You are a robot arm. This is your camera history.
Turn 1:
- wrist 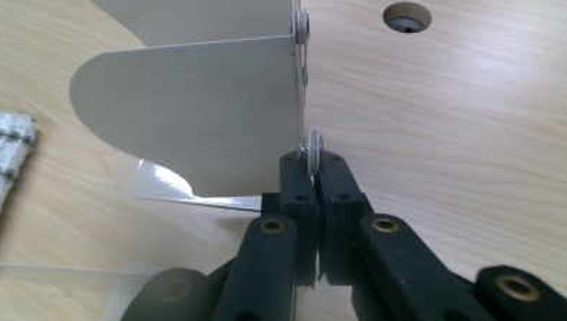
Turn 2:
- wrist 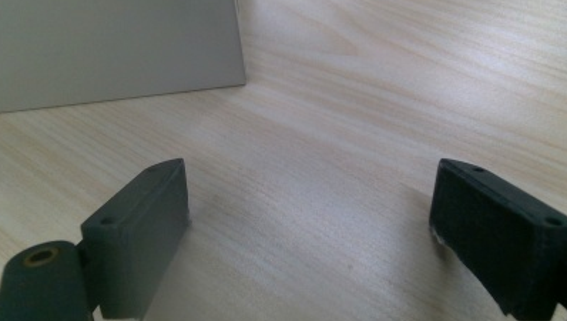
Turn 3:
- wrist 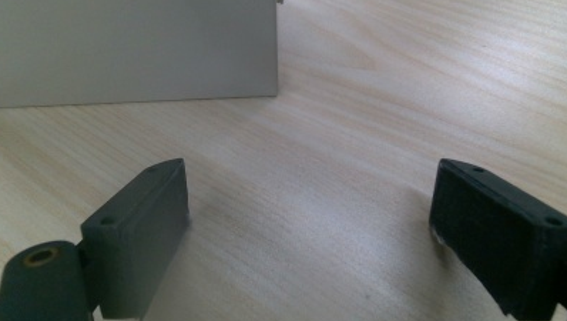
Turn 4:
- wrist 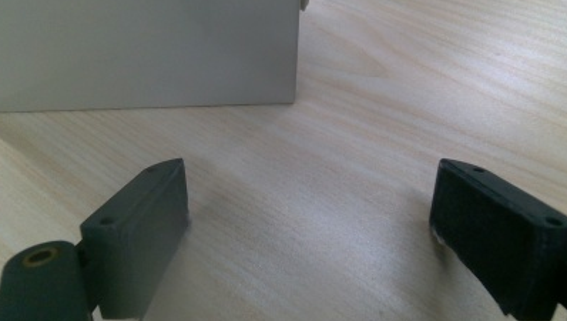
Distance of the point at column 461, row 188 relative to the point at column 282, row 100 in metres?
0.075m.

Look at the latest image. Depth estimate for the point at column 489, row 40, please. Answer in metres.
0.147m.

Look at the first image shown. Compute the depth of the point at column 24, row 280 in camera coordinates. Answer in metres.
0.231m.

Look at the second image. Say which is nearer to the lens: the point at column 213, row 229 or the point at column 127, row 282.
The point at column 127, row 282.

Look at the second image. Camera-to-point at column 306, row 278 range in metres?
0.099m.

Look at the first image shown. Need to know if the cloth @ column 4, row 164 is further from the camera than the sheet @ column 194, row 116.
Yes.

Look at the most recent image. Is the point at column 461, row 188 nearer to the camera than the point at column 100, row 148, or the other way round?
The point at column 461, row 188.

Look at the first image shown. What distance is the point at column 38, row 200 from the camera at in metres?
0.261m.

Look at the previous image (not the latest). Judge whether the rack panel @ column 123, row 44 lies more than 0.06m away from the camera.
Yes.

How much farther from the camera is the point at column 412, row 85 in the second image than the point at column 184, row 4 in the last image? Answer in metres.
0.038m.

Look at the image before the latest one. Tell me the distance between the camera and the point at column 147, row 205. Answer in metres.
0.069m.

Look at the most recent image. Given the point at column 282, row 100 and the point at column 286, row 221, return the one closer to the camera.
The point at column 286, row 221.

